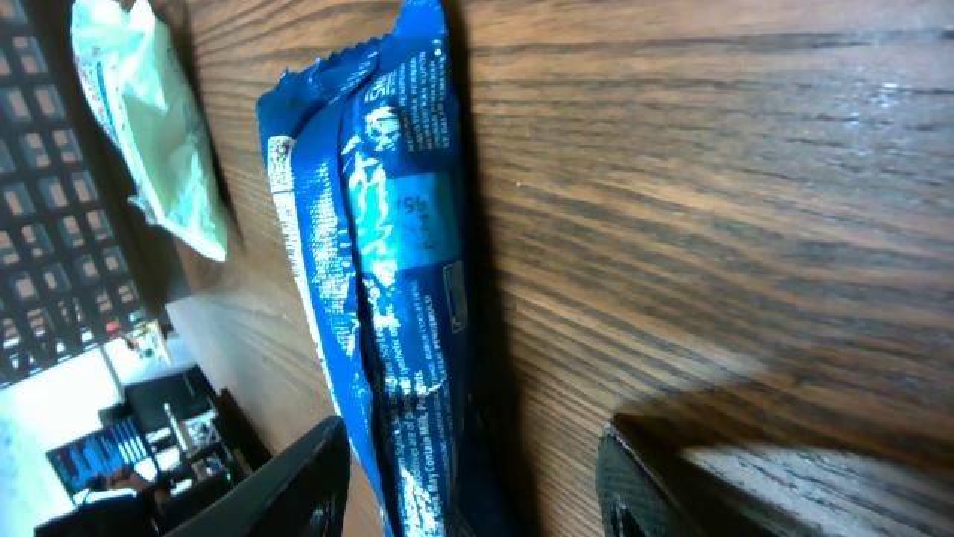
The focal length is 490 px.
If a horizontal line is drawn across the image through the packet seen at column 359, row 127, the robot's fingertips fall below it.
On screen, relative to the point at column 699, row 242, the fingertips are lower.
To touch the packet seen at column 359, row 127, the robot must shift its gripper 2.0 centimetres left, 5.7 centimetres up and 1.9 centimetres forward.
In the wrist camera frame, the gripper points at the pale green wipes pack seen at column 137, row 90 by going up.
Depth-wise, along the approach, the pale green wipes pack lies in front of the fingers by 16.3 centimetres.
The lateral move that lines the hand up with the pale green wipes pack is 15.6 centimetres left.
